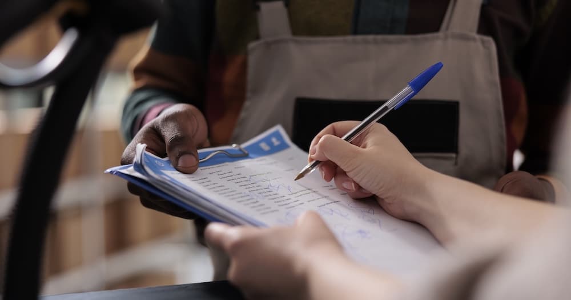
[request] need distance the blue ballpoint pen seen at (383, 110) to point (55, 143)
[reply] 27.0 cm
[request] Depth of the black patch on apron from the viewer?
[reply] 71.0 cm
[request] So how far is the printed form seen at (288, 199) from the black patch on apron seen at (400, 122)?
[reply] 21.1 cm
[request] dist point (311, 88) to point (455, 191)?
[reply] 25.2 cm
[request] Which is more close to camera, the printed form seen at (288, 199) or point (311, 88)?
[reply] The printed form seen at (288, 199)
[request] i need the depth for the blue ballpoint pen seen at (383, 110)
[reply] 57.8 cm
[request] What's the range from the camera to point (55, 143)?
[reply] 41.2 cm
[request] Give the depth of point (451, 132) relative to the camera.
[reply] 70.5 cm
